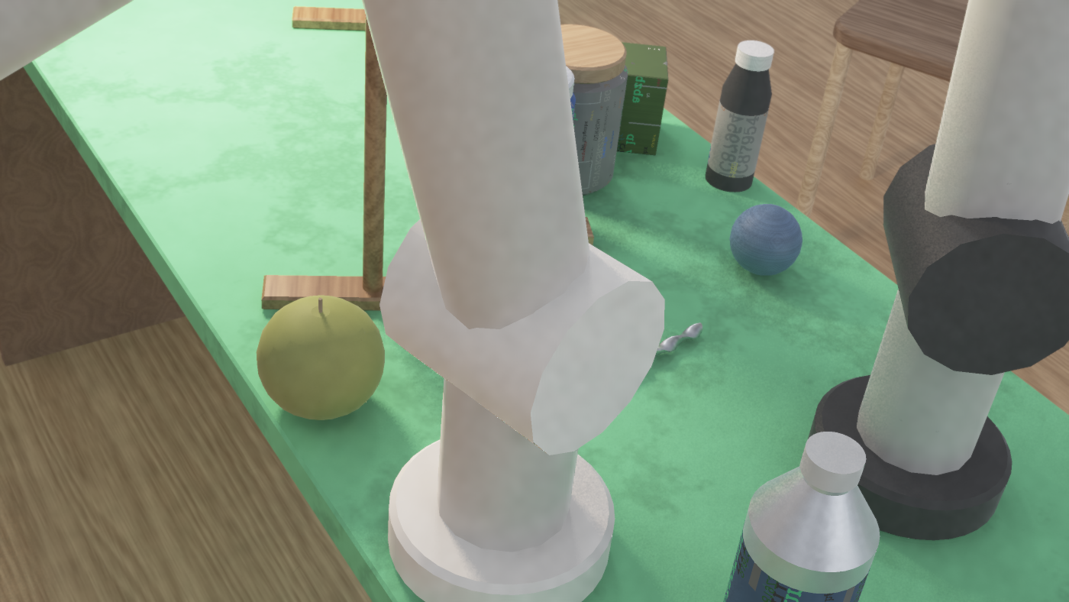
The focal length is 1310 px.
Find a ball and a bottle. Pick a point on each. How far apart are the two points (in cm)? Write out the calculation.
Ball: at (766, 239), depth ≈ 100.8 cm
Bottle: at (741, 119), depth ≈ 110.0 cm
Offset in the image plane ≈ 10.5 cm
Depth offset = 110.0 - 100.8 = 9.2 cm
Distance = √(offset in the image plane² + depth offset²) = √(10.5² + 9.2²) = 14.0 cm
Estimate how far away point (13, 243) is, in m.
1.836
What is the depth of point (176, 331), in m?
2.043
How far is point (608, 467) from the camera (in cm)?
85.6
